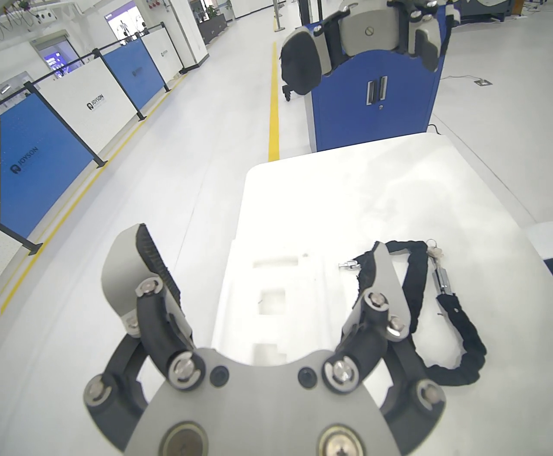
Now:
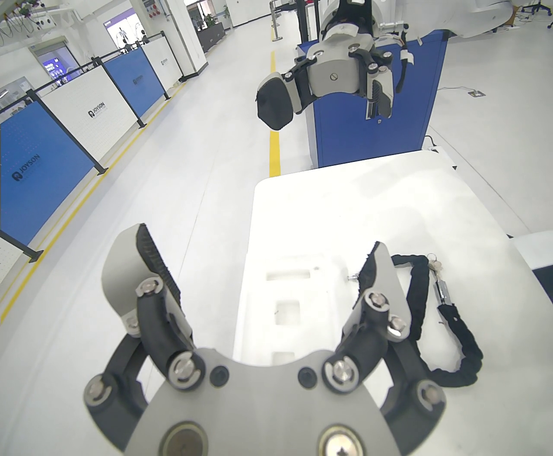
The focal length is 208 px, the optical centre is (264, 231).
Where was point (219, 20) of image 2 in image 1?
[221, 12]
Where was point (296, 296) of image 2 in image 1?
[282, 284]
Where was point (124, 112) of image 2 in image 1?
[123, 104]
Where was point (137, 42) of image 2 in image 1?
[137, 33]
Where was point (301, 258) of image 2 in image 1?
[290, 244]
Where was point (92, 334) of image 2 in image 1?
[88, 325]
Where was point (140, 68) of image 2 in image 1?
[139, 60]
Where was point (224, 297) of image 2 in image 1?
[220, 289]
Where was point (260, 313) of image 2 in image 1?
[243, 302]
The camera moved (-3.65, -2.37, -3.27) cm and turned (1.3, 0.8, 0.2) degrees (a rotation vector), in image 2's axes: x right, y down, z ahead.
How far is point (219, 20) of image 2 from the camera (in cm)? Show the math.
In image 1: (221, 12)
Lens distortion: too large to triangulate
Depth ~ 572.1 cm
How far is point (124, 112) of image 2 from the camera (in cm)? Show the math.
In image 1: (123, 104)
Lens distortion: too large to triangulate
Depth ~ 336.8 cm
